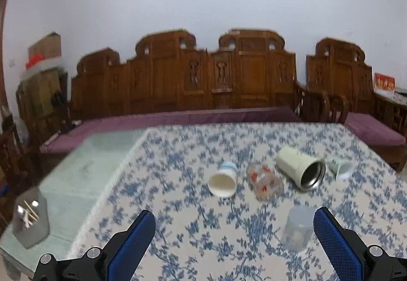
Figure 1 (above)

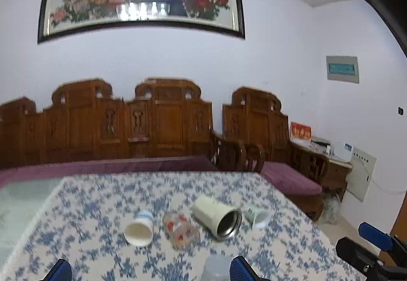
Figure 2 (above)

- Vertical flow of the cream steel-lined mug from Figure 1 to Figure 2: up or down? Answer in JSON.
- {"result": "down"}
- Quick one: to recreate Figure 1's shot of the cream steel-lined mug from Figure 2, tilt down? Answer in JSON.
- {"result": "yes"}
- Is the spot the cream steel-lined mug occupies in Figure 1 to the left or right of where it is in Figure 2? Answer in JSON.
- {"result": "right"}
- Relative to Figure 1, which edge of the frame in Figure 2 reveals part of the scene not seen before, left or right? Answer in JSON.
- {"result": "right"}
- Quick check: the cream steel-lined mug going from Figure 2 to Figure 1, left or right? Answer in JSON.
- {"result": "right"}
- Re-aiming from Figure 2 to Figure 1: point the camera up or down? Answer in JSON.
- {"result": "down"}
